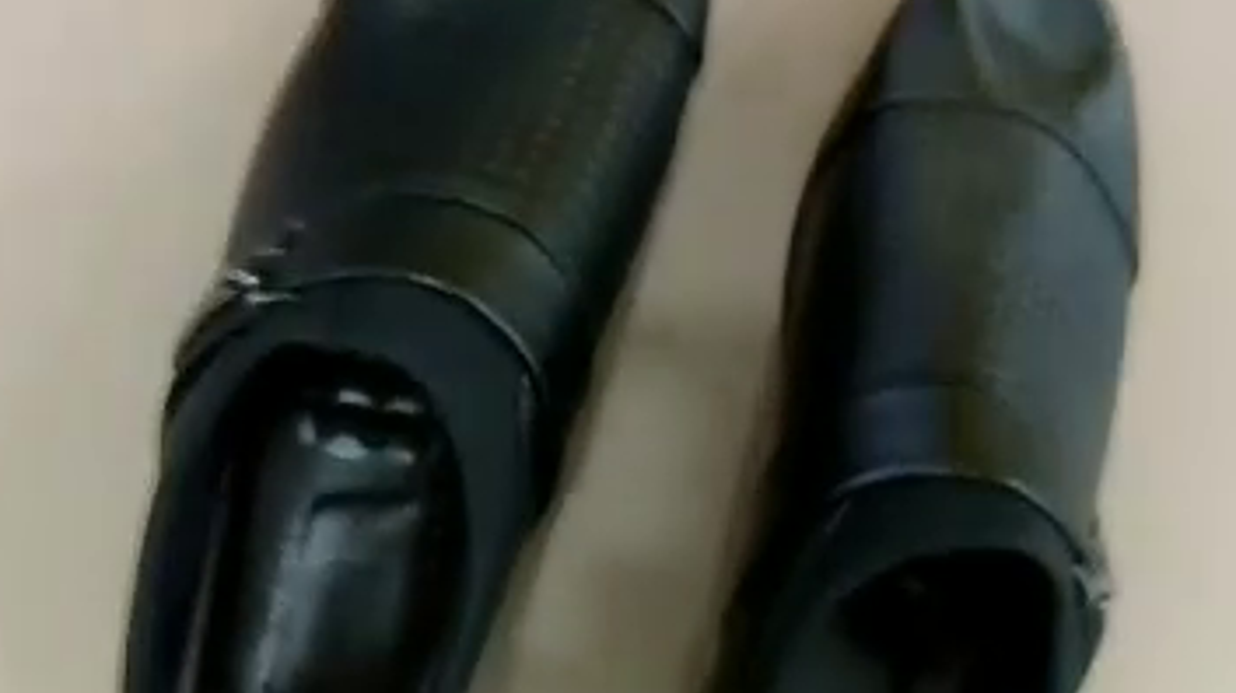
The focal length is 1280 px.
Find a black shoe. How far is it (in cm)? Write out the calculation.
Pixel: (470, 134)
Edges: (230, 266), (583, 390)
Size in the image = √((583 - 230)² + (390 - 266)²) = 374 px
True size ≈ 7.2 cm
Depth = focal length × true size / size in the image = 1280 × 7.2 / 374 = 24.6 cm
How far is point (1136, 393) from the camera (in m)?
0.30
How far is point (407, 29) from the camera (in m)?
0.26
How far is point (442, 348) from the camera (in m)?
0.21
